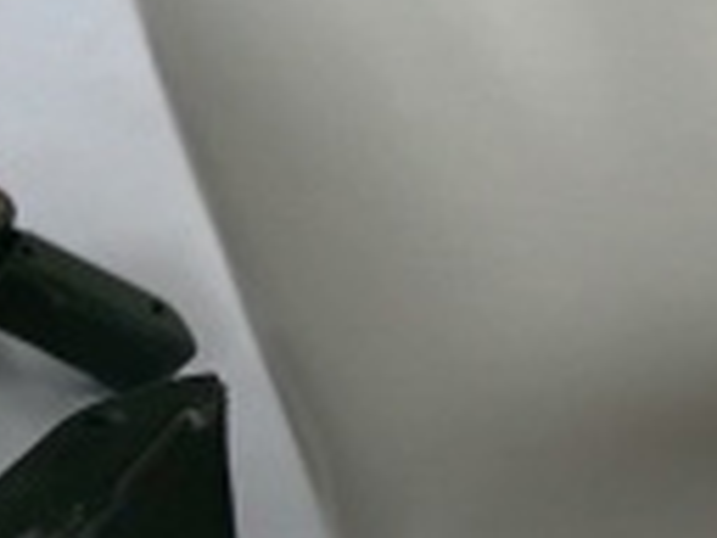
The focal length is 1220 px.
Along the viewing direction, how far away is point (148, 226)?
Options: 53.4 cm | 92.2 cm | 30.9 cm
30.9 cm
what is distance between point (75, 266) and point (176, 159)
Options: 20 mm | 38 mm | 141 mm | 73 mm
73 mm
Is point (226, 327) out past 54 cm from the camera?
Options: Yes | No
No
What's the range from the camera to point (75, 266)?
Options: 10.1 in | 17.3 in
10.1 in
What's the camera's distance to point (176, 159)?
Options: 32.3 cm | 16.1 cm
32.3 cm
